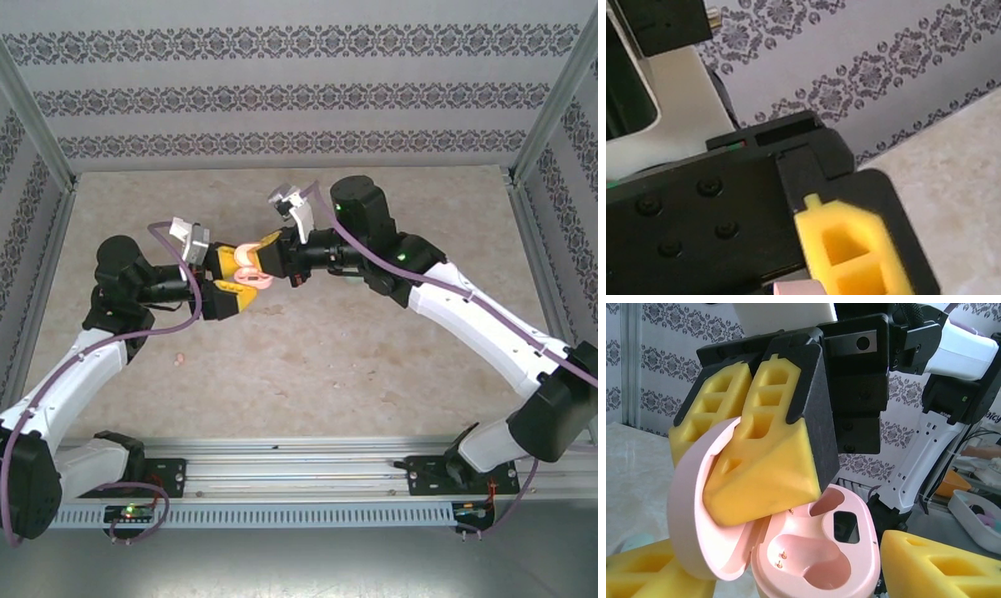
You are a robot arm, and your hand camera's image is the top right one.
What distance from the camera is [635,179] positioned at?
0.140 meters

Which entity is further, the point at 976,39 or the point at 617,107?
the point at 976,39

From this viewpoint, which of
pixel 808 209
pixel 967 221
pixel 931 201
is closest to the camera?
pixel 808 209

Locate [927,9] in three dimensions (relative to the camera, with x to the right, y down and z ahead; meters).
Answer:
(0.157, -0.172, 0.661)

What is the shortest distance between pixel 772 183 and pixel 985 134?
0.516 meters

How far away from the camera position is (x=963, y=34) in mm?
688

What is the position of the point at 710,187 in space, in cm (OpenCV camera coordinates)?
(-2.4, 1.1, 14.0)

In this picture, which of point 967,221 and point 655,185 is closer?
point 655,185

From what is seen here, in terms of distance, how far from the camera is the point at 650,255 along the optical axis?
144 millimetres

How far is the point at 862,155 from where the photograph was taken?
0.751 metres

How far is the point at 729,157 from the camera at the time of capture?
0.467 ft

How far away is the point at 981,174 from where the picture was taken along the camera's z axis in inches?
22.14

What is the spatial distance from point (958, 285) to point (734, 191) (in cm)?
38.8

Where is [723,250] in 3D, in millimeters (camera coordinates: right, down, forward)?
(-23, 30, 149)

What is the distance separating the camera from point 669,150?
153 mm

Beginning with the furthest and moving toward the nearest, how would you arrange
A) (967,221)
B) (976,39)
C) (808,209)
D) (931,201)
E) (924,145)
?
(976,39) > (924,145) > (931,201) > (967,221) > (808,209)

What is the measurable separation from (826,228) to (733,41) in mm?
540

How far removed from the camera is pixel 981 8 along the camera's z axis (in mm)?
675

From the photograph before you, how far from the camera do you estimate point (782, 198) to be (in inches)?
5.69

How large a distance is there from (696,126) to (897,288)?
0.250 ft

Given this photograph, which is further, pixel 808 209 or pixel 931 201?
pixel 931 201

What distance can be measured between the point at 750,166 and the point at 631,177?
0.115ft

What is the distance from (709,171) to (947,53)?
614 millimetres
